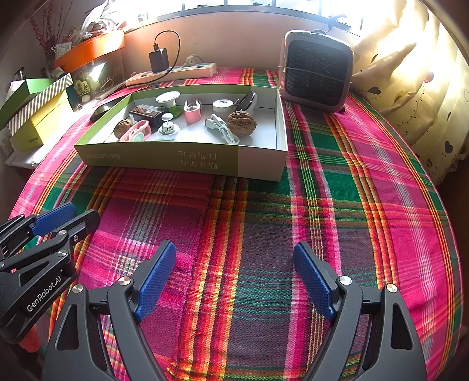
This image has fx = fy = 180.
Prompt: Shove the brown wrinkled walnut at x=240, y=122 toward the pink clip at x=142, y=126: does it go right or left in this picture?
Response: left

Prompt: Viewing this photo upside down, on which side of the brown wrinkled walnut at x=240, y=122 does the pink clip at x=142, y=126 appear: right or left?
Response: right

